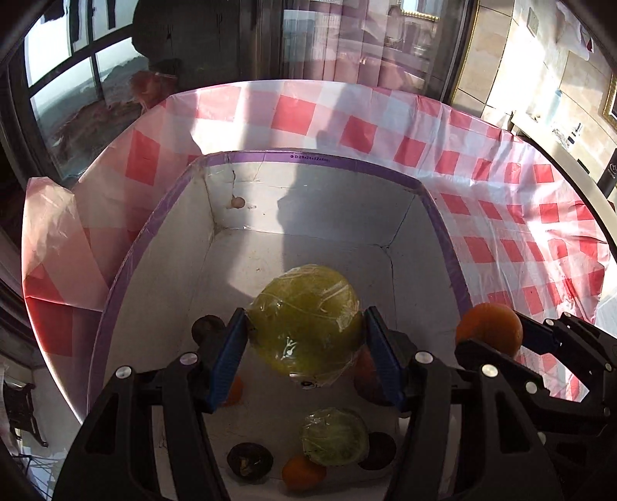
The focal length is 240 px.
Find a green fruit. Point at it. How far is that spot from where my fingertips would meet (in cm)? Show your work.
Where the fingertips would meet: at (307, 315), depth ≈ 13.1 cm
Green fruit: at (305, 317), depth ≈ 9.6 cm
Ahead = object depth - fingertip depth = 9.6 - 13.1 = -3.5 cm
Right of the fingertips ≈ -0.1 cm
Down from the fingertips ≈ -0.8 cm
Straight-line distance = √(ahead² + right² + down²) = √((-3.5)² + (-0.1)² + (-0.8)²) = 3.6 cm
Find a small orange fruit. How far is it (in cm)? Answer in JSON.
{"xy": [493, 324], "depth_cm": 9.2}
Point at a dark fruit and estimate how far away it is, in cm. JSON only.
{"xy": [382, 446], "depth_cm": 15.5}
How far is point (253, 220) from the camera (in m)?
0.30
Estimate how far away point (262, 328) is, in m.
0.10
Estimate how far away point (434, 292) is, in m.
0.19
